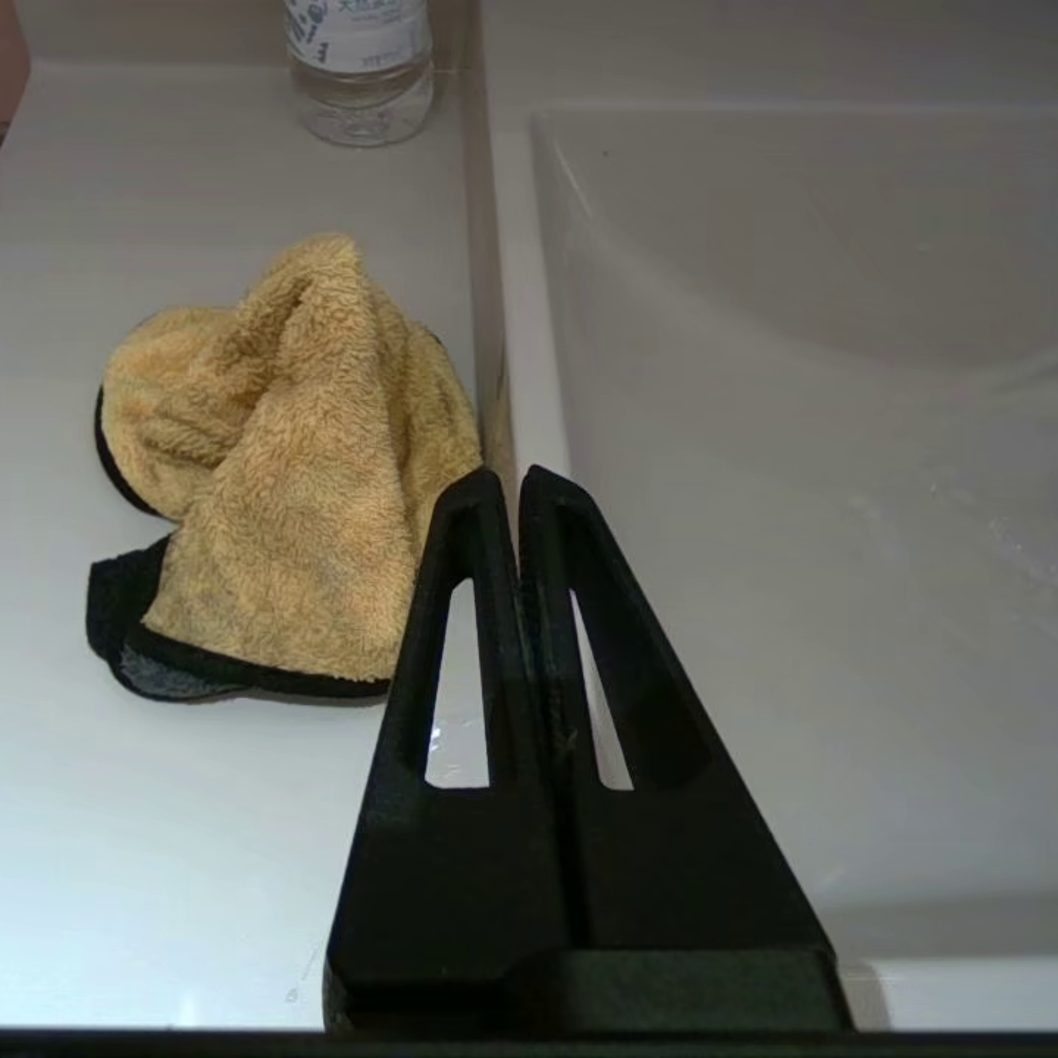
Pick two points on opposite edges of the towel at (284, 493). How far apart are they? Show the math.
Physical span ≈ 12.6 cm
Opposite edges: (276, 692), (295, 246)
Span in pixels = √((295 - 276)² + (692 - 246)²) = 446 px
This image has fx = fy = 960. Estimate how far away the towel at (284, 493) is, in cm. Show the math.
Depth = focal length × physical span / span in pixels = 960 × 12.6 / 446 = 27.1 cm
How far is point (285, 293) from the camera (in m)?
0.268
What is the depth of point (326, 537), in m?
0.271
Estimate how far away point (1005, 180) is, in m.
0.411
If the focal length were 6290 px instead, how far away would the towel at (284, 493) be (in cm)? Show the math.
Depth = focal length × physical span / span in pixels = 6290 × 12.6 / 446 = 177.7 cm
